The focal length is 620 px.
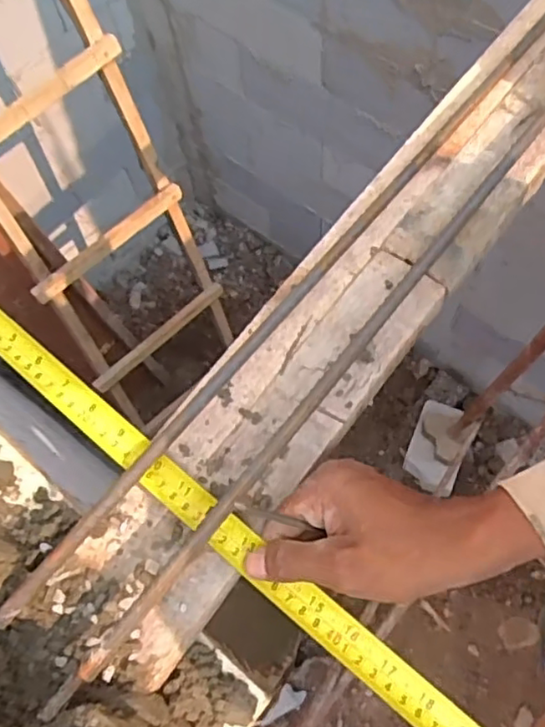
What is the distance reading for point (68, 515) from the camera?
0.422 metres

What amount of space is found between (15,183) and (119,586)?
1.969m

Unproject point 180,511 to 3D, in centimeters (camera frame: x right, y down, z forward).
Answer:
(-5.3, 8.7, 37.6)

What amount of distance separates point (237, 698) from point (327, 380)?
0.638 ft

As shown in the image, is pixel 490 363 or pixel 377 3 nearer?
pixel 377 3

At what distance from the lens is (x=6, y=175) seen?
2.035m

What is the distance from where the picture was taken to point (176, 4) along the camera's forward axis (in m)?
1.719

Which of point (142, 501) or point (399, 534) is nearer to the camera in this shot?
point (399, 534)

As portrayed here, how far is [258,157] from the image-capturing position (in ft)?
6.951

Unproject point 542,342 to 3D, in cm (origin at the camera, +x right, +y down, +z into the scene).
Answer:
(64.1, -5.3, 143.8)

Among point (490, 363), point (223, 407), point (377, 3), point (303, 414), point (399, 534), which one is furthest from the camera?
point (490, 363)

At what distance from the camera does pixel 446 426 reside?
2.215 metres

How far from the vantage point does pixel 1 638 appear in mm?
350

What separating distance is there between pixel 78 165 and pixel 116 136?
6.65 inches

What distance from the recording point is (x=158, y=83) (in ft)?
6.912

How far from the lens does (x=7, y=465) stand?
44.1 centimetres

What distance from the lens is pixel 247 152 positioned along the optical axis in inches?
84.12

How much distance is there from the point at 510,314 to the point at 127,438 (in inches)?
59.45

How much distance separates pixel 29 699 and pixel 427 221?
0.379m

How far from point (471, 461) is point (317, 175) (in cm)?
113.8

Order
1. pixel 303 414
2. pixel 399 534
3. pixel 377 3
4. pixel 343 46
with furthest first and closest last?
pixel 343 46, pixel 377 3, pixel 303 414, pixel 399 534

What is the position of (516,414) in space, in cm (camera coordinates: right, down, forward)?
(94.2, 18.9, 234.2)

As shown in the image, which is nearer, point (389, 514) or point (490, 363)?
point (389, 514)
